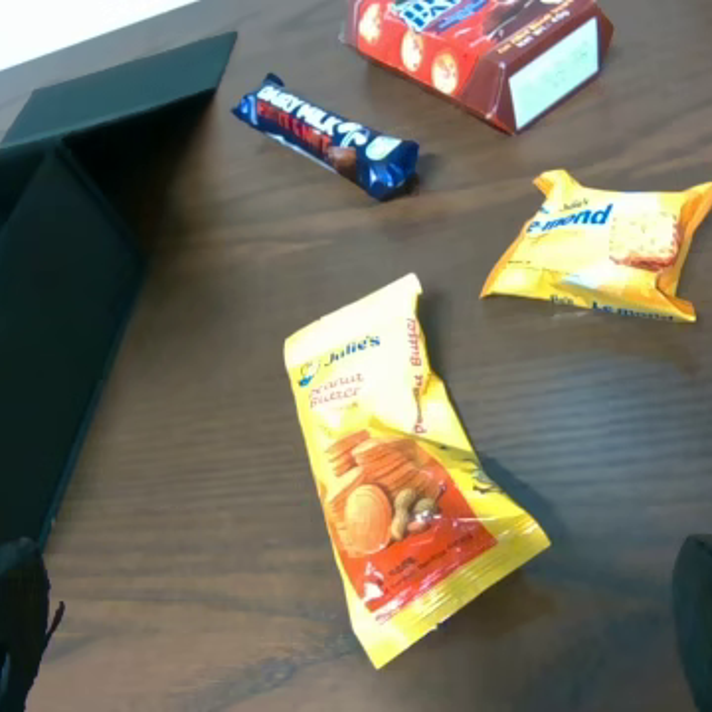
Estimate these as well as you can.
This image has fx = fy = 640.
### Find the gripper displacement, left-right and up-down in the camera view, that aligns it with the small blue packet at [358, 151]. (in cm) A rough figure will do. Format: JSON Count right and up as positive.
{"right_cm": 0, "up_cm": 3}

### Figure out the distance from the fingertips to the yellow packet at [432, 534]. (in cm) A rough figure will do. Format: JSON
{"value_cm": 10}

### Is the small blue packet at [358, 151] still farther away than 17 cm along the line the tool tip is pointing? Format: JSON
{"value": true}

